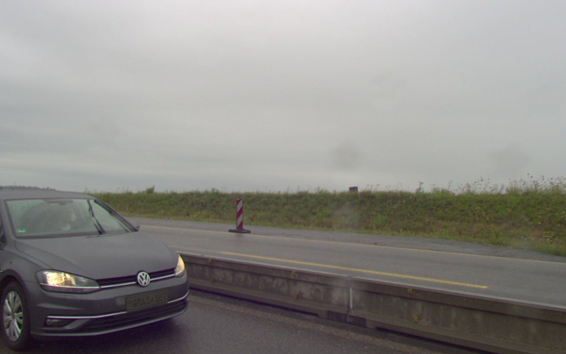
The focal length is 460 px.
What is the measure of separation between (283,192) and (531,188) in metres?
14.8

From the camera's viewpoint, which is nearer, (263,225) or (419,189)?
(263,225)

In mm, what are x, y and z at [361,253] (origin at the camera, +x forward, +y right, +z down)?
(11196, 1863, 1781)

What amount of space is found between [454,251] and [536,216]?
8.19m

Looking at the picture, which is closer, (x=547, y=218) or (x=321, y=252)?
(x=321, y=252)

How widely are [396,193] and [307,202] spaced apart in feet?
16.2

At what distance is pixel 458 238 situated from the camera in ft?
50.4

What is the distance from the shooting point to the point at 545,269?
30.0ft

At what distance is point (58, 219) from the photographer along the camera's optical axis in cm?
647

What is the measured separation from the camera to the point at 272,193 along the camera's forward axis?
105 feet

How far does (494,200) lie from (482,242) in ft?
21.0

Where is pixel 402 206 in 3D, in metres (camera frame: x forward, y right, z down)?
(22.34, 5.62, 1.35)

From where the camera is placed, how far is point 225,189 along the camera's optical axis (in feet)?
114

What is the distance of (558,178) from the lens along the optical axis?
2148 centimetres

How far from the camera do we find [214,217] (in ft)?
90.9

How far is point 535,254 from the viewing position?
11.5 m

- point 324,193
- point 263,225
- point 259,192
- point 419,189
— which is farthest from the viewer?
point 259,192

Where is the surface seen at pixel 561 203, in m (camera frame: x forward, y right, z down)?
(18.58, 10.76, 1.00)

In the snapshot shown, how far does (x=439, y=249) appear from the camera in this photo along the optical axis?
40.1ft

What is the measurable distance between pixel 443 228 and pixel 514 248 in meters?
6.28

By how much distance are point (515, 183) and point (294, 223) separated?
10603 millimetres

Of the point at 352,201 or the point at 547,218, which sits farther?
the point at 352,201

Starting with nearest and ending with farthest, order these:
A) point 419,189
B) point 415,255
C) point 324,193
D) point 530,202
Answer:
point 415,255 → point 530,202 → point 419,189 → point 324,193
